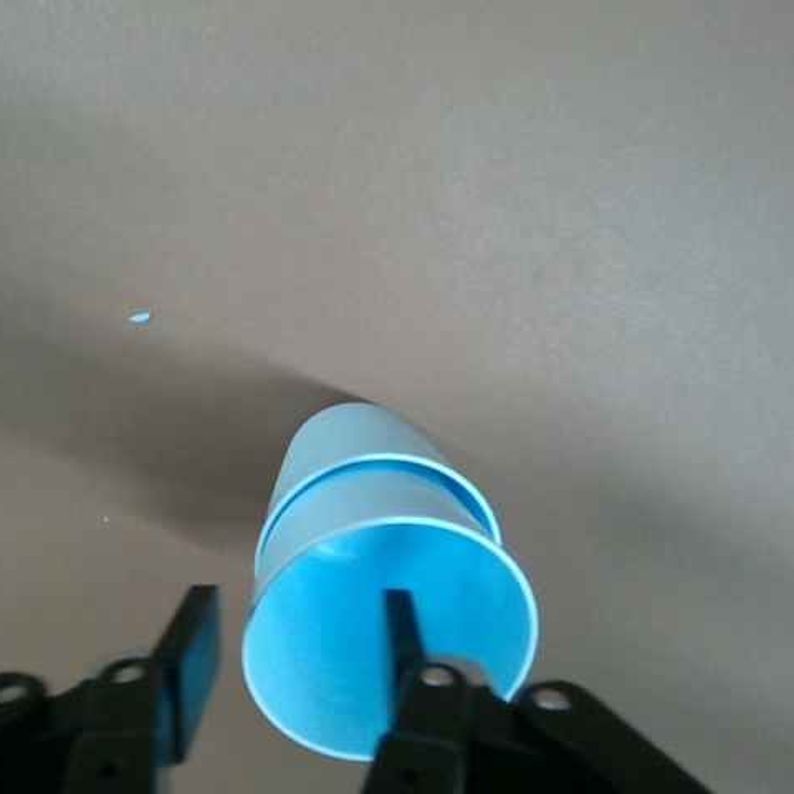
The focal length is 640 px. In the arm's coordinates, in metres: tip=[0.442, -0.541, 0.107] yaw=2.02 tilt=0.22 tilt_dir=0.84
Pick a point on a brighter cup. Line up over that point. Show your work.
Brighter cup: pixel (373, 513)
Where the gripper would land: (292, 479)
Error right in the picture: about 0.019 m
Error up in the picture: about 0.037 m, ignoring height (the point only appears below the landing spot because of the viewpoint)
Picture right, in the arm's axes = (cos(yaw), sin(yaw)) = (cos(2.02), sin(2.02)) = (-0.434, 0.901)
Picture up, in the arm's axes = (-sin(yaw), cos(yaw)) = (-0.901, -0.434)
Move = error right * picture right + error up * picture up = 0.019 * (-0.434, 0.901) + 0.037 * (-0.901, -0.434) = (-0.042, 0.001) m
New position = tip + move = (0.442, -0.541) + (-0.042, 0.001) = (0.400, -0.540) m
Length of the move = sqrt((-0.042)^2 + 0.001^2) = 0.042 m
Lined up before the move (within 0.02 m)? 0.042 >= 0.02, so no
